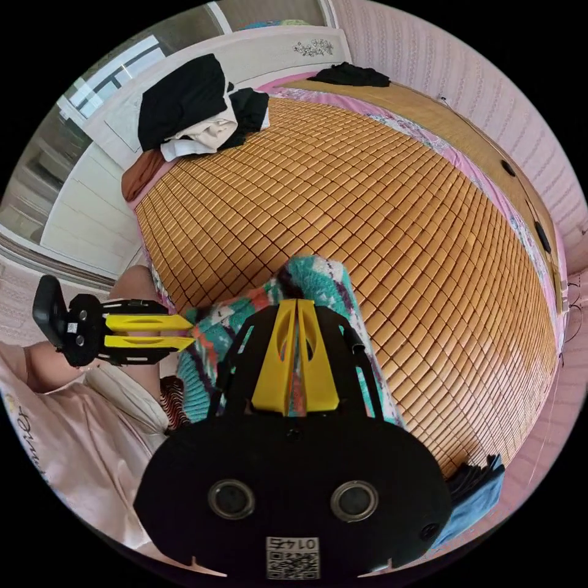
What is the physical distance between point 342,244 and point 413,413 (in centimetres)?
31.2

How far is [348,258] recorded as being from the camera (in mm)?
267

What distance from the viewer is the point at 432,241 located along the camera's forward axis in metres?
0.248

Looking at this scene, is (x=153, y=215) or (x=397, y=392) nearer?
(x=397, y=392)

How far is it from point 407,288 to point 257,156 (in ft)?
1.498

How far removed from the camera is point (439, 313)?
226 mm

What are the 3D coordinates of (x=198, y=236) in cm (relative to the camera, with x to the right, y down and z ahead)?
(-20.9, -13.5, 31.8)

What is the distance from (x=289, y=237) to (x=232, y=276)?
4.75 inches

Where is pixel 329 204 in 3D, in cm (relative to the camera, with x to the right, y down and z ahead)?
(6.2, -17.9, 28.9)

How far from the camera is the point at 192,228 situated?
32.6 cm

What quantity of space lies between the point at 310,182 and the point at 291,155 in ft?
0.386

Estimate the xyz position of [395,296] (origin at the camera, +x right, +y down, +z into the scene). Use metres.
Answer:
(0.158, -0.005, 0.245)

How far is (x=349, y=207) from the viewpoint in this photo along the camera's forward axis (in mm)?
283

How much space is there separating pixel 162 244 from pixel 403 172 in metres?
0.602

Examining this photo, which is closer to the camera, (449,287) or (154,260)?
(449,287)

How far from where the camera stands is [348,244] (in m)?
0.272

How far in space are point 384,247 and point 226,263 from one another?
0.282 metres

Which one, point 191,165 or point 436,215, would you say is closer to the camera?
point 436,215

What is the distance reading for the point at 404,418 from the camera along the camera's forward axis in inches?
8.02

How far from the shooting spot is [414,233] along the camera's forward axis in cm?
25.6

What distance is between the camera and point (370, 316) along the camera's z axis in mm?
246
